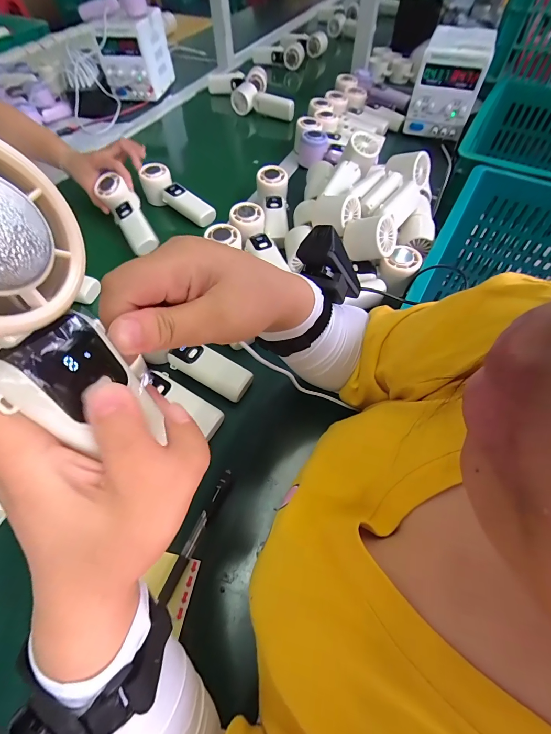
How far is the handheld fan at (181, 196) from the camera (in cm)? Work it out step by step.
Endpoints: (141, 166), (207, 226)
True size ≈ 16.8 cm
Apparent size = √((207 - 141)² + (226 - 166)²) = 89 px
Focal length ≈ 320 px
Depth = focal length · true size / apparent size = 320 · 16.8 / 89 = 60.4 cm
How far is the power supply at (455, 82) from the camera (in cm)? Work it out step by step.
Endpoints: (470, 27), (434, 138)
True size ≈ 25.8 cm
Apparent size = √((470 - 434)² + (138 - 27)²) = 117 px
Depth = focal length · true size / apparent size = 320 · 25.8 / 117 = 70.6 cm
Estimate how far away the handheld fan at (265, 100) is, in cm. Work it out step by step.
Endpoints: (230, 97), (294, 106)
True size ≈ 17.2 cm
Apparent size = √((294 - 230)² + (106 - 97)²) = 65 px
Depth = focal length · true size / apparent size = 320 · 17.2 / 65 = 84.7 cm
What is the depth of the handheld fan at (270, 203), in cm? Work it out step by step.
Endpoints: (272, 164), (272, 239)
True size ≈ 13.0 cm
Apparent size = 239 - 164 = 75 px
Depth = focal length · true size / apparent size = 320 · 13.0 / 75 = 55.5 cm
